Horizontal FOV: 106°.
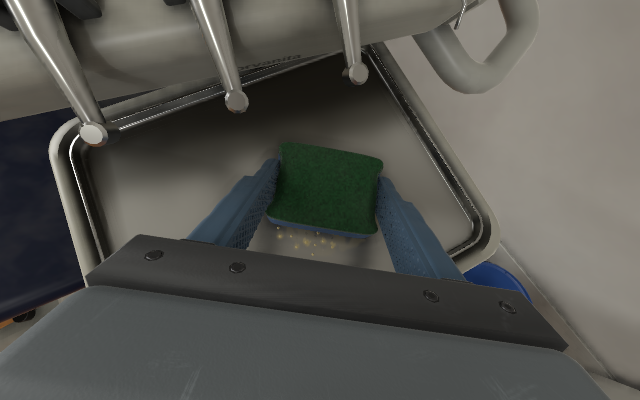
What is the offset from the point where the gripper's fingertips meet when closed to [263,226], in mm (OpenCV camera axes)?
(-55, 39, 4)

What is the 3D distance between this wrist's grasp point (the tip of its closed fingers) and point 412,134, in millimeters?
107

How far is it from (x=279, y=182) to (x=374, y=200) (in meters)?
0.077

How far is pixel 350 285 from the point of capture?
0.072 meters

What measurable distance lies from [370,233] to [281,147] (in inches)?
3.87

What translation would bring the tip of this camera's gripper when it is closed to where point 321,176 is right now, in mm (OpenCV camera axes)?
(-5, -2, -16)

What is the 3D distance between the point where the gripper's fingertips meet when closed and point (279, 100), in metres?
0.101

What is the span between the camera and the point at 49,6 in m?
0.096

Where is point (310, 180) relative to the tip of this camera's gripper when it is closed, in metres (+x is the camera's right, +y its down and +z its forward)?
(-0.013, 0.001, -0.018)

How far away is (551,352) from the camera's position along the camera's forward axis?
0.062 meters

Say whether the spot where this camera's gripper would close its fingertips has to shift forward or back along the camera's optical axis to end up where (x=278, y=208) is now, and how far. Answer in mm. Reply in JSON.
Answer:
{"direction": "back", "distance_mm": 24}

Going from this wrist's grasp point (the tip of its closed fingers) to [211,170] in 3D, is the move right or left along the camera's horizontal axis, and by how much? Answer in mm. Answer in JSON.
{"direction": "left", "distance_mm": 104}

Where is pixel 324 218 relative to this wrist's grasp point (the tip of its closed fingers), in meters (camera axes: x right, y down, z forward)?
(-0.003, 0.030, -0.024)

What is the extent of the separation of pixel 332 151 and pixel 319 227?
0.063 m

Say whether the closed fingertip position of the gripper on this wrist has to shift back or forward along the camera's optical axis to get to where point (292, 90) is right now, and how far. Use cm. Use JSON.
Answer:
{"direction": "forward", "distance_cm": 3.9}

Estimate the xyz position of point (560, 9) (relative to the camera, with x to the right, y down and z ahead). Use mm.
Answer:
(400, -317, 403)

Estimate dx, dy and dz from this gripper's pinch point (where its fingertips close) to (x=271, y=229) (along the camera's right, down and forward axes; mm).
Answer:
(-48, 42, 4)

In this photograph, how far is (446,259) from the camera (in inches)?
4.33

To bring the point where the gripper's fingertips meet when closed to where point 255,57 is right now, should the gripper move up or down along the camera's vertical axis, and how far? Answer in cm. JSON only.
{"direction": "up", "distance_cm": 7.5}

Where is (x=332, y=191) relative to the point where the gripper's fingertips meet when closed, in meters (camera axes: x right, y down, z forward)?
(0.004, 0.010, -0.019)
